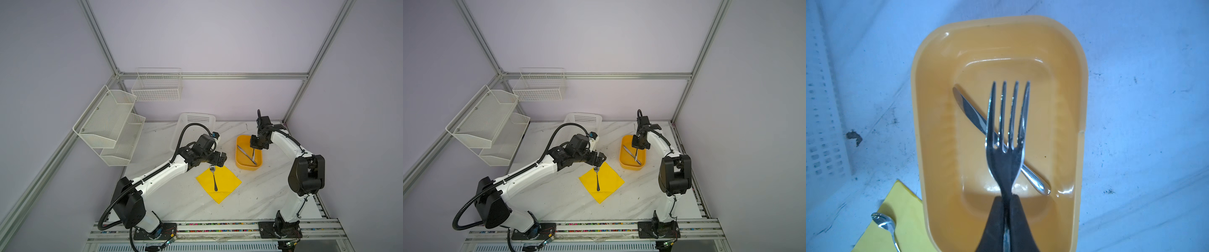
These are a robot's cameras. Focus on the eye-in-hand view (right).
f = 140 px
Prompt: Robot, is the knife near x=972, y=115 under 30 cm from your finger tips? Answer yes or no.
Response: yes

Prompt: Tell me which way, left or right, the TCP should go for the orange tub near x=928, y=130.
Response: left

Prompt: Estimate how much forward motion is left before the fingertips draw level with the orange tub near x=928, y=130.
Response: about 3 in

